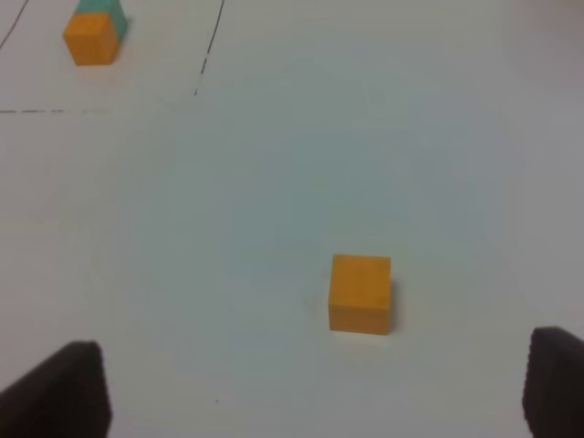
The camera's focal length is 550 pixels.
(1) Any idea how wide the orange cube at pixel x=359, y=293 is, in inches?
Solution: A gripper closing on the orange cube at pixel x=359, y=293 needs an opening of about 1.6 inches.
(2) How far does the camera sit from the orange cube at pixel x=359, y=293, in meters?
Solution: Measured from the camera, the orange cube at pixel x=359, y=293 is 0.364 meters away.
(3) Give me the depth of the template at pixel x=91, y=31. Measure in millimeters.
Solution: The template at pixel x=91, y=31 is at a depth of 575 millimeters.
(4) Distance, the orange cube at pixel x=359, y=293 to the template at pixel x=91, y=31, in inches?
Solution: The orange cube at pixel x=359, y=293 and the template at pixel x=91, y=31 sit about 16.1 inches from each other.
